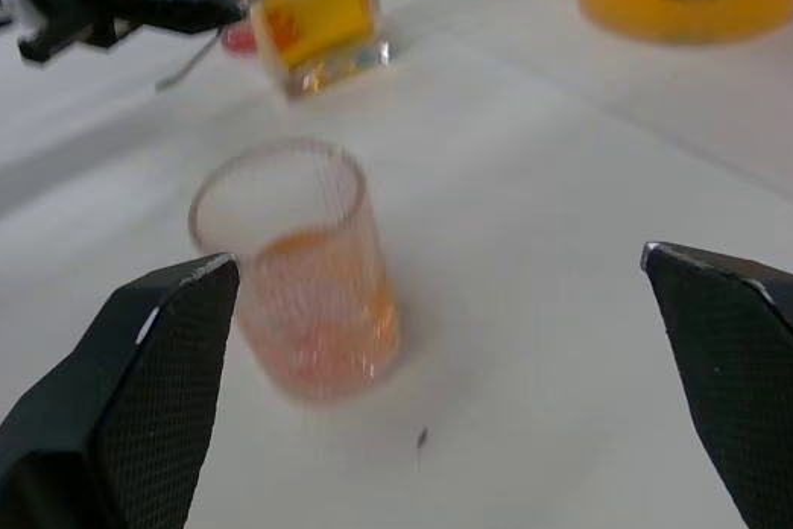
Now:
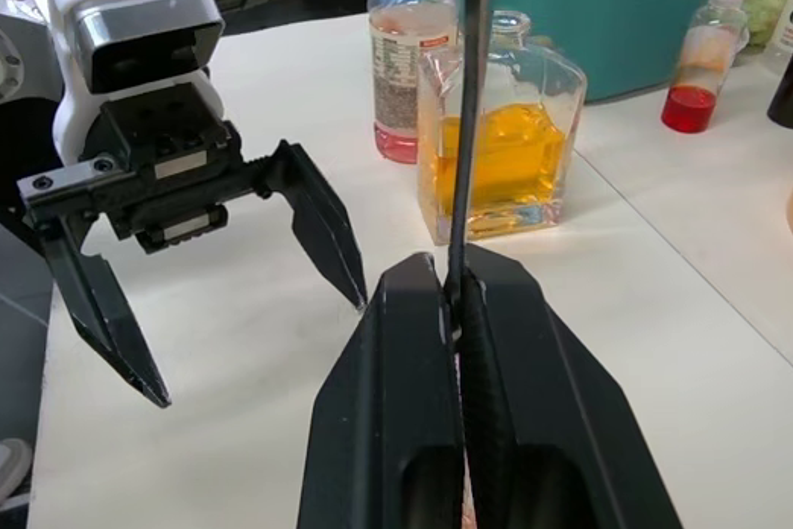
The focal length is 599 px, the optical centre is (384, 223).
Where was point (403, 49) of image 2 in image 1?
out of view
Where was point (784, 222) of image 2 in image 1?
[576, 11]
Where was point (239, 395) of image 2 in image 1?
[140, 245]
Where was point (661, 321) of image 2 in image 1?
[484, 100]
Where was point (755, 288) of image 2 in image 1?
[556, 59]
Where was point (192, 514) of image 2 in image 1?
hidden
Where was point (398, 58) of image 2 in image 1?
out of view
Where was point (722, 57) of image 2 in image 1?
out of view
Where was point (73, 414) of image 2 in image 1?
out of view
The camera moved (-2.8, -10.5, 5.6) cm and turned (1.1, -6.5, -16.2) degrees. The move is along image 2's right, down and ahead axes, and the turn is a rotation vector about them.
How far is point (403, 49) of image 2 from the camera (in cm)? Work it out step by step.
Same point in image 1: out of view, so can't triangulate
Depth ≈ 40.7 cm
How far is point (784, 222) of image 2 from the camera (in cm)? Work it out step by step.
Same point in image 1: (576, 11)
Lens distortion: small
Corrected for the turn = (576, 11) rotated by (-1.1, 6.5, 16.2) degrees = (705, 88)
Shift in y = 88 - 222 = -134 px
Pixels from centre = 88 - 223 = -135 px
Depth = (focal length * move down - pixels from centre * move ahead) / shift = (599 * (-10.5) - (-135) * 5.6) / (-134) = (-6289.5 - (-756)) / (-134) = -5533.5 / (-134) = 41.3 cm
